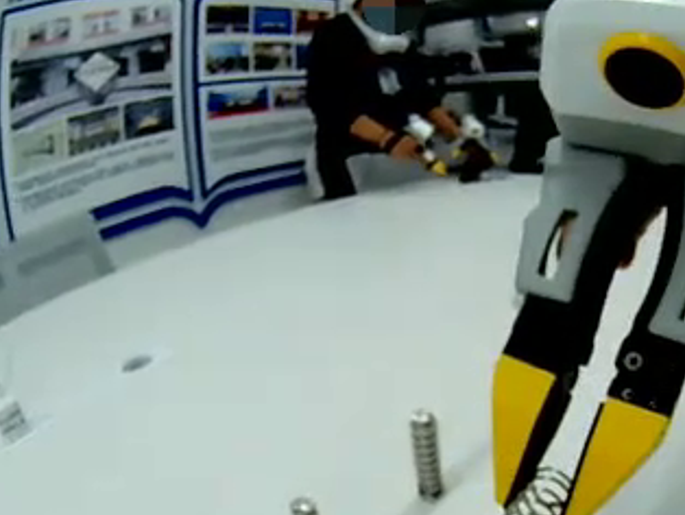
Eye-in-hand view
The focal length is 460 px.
Measured from the camera, point (195, 332) is 559 mm away.
Between point (304, 132) and point (598, 171), the one lying at greater depth is point (304, 132).
Relative to point (422, 280), point (188, 3) is further back by 1419 mm.
Point (186, 36) appears at a camera distance of 2082 mm.
Point (391, 304) lies at roughly 549 mm from the camera.
